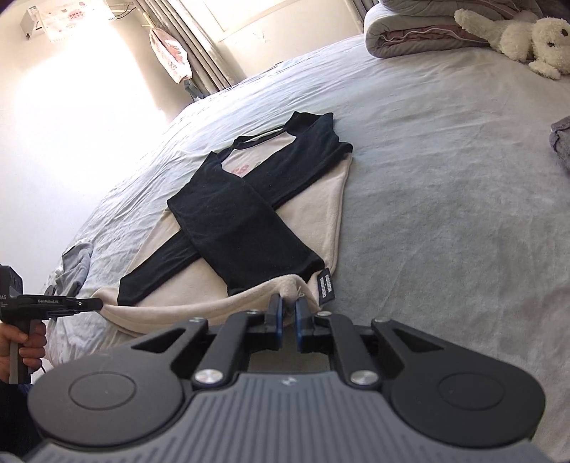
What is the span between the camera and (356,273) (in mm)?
211

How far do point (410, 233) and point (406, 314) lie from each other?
0.074 m

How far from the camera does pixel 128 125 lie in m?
1.876

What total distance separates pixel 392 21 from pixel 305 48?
1.982m

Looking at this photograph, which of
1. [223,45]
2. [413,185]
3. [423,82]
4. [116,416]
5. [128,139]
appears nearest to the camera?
[116,416]

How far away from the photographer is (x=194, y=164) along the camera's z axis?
25.44 inches

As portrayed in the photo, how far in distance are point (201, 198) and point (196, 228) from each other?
8.8 cm

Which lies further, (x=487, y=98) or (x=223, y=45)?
(x=223, y=45)

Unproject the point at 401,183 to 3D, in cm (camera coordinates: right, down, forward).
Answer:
(11.8, -5.5, 25.2)

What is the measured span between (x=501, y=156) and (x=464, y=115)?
11.1 cm

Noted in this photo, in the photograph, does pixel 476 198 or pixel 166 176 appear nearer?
pixel 476 198

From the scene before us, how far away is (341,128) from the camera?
405mm

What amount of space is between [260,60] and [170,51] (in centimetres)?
92.1

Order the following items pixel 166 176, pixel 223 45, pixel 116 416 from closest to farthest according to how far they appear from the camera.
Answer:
pixel 116 416, pixel 166 176, pixel 223 45

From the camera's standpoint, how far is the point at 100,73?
1551 mm

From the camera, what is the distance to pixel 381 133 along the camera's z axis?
1.129 feet

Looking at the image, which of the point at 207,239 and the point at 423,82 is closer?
the point at 207,239

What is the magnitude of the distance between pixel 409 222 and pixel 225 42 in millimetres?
2840

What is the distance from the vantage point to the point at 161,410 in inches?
1.67

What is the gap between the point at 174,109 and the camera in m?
2.347

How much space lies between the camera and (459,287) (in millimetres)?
157

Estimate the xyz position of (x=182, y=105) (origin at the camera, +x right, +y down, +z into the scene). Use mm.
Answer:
(-1112, -1405, 2422)

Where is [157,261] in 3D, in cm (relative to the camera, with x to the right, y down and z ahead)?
(-20.2, 3.8, 37.9)
